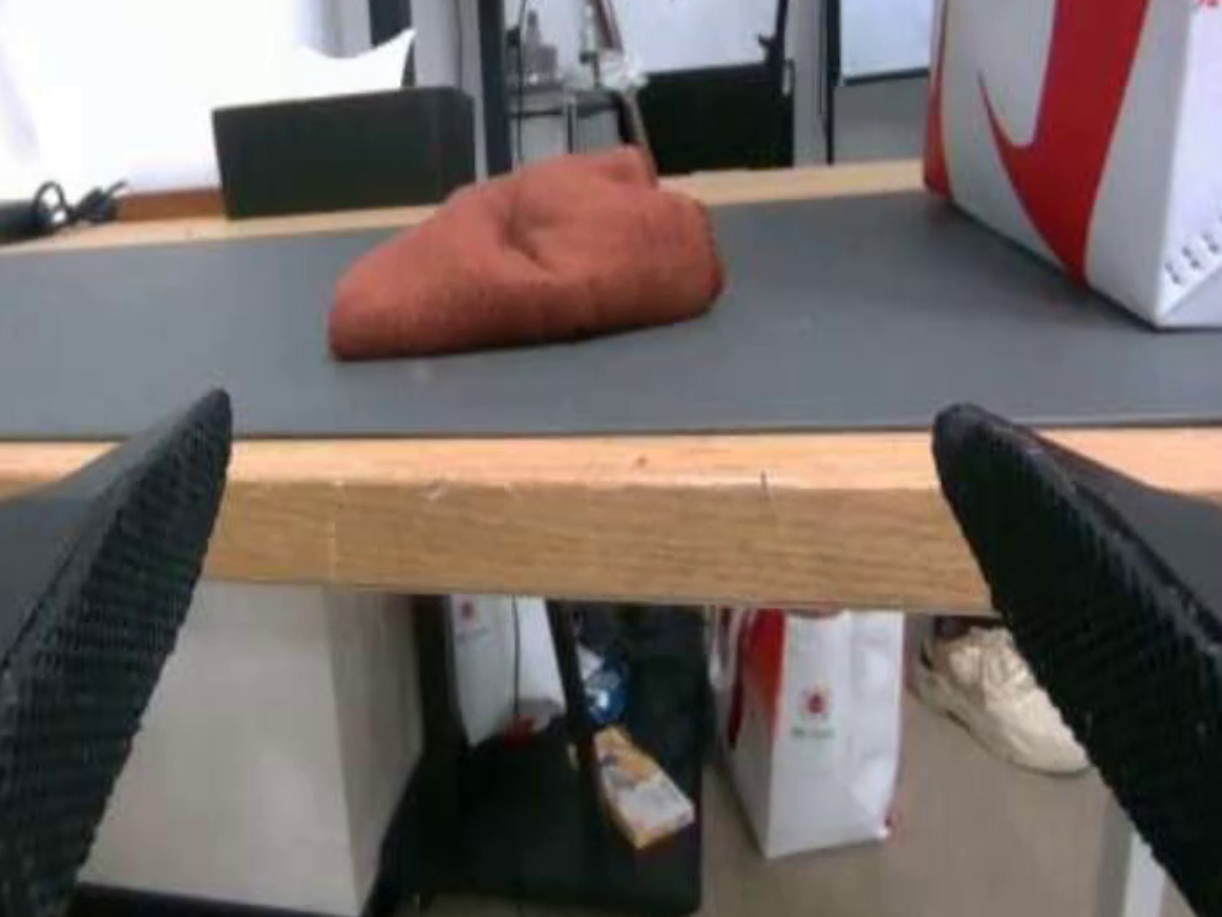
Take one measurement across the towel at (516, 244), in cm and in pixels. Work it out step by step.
Actual size: about 6.6 cm
Edge pixels: (505, 175), (532, 344)
Apparent size = sqrt((532 - 505)^2 + (344 - 175)^2) = 171 px
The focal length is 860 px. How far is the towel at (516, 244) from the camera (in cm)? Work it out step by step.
Distance from the camera = focal length * actual size / apparent size = 860 * 6.6 / 171 = 33.2 cm
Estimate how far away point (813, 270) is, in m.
0.372
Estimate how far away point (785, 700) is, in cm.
113.7
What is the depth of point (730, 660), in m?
1.313
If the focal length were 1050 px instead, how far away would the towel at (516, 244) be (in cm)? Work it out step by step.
Distance from the camera = focal length * actual size / apparent size = 1050 * 6.6 / 171 = 40.5 cm
